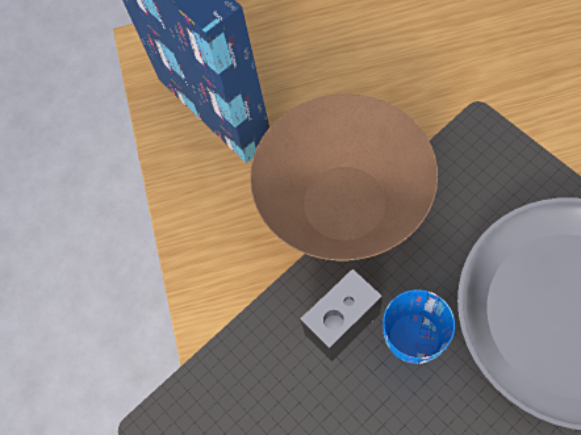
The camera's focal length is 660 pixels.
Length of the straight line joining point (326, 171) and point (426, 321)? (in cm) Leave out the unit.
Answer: 19.0
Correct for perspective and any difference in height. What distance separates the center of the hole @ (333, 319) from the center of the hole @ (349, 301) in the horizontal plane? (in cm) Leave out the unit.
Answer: 2.2
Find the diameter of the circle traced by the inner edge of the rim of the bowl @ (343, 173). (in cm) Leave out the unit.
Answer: 17.5
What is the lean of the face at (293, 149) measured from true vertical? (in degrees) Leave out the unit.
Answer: 37
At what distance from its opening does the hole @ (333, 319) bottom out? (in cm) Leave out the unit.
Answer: 1.7
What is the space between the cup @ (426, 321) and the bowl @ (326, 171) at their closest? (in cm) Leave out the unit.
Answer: 4.0
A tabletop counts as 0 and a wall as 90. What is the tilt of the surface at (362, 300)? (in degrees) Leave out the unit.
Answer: 0
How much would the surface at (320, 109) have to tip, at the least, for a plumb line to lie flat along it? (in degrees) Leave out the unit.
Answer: 29
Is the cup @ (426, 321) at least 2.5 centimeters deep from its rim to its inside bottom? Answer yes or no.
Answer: yes
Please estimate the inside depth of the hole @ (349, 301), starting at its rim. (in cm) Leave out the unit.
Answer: 0.8
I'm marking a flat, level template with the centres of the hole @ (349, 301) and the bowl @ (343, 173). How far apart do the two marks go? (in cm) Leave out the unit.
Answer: 12.3
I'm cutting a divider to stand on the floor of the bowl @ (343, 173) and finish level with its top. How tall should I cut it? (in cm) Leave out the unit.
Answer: 6.3
